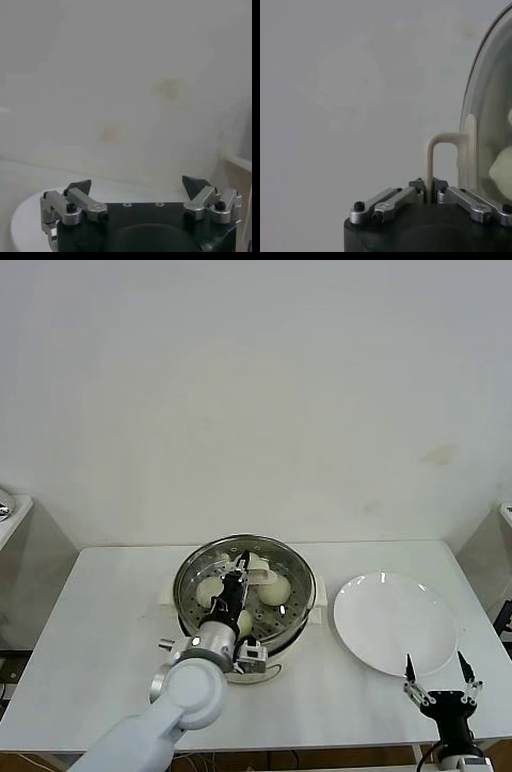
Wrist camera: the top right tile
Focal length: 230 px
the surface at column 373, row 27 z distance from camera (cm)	60.2
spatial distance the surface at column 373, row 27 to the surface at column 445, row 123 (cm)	31.6
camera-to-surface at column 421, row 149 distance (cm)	54.0
